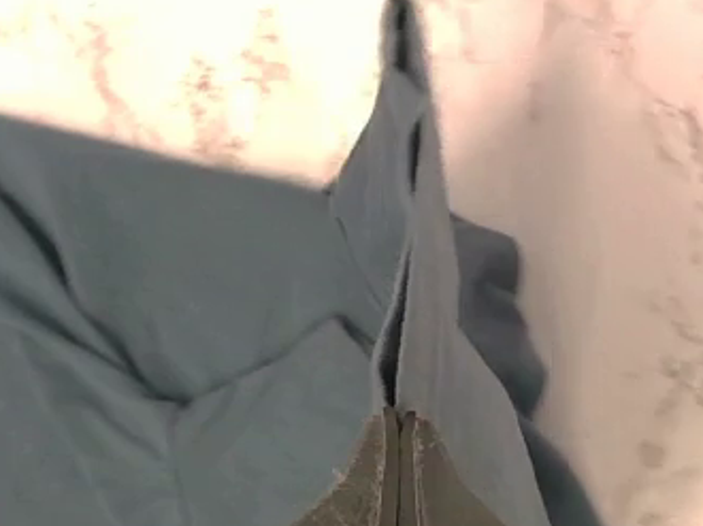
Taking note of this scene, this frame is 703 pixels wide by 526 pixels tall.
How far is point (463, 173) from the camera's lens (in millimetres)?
418

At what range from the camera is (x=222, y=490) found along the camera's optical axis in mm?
439

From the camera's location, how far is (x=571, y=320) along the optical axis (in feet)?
1.290

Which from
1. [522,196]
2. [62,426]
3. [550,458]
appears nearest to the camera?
[550,458]

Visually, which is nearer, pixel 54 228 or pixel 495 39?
pixel 495 39

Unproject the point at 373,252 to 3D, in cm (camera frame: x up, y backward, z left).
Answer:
(0.5, -41.6, -1.2)

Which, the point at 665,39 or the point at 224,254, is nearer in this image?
the point at 665,39

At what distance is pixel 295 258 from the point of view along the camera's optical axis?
44.2 centimetres

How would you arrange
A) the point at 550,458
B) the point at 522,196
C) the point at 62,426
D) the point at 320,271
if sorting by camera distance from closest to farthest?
the point at 550,458
the point at 522,196
the point at 320,271
the point at 62,426

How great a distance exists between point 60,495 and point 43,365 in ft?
0.244

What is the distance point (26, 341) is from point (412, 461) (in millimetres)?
422

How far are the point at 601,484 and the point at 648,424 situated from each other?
1.41 inches

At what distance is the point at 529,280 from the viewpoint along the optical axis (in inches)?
15.83

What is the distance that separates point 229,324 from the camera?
451 millimetres

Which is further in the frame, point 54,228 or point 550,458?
point 54,228

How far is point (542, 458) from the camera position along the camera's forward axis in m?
0.378

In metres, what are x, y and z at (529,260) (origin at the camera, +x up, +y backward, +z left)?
(0.001, -0.403, -0.087)

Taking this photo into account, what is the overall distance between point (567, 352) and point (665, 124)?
0.118 metres

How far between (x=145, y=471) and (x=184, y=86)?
0.701 ft

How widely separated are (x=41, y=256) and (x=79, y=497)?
0.137 m

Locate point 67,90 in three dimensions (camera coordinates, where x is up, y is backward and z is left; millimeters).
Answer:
(99, -502, 164)

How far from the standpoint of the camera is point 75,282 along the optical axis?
47.7 centimetres

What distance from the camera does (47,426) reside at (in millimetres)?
480
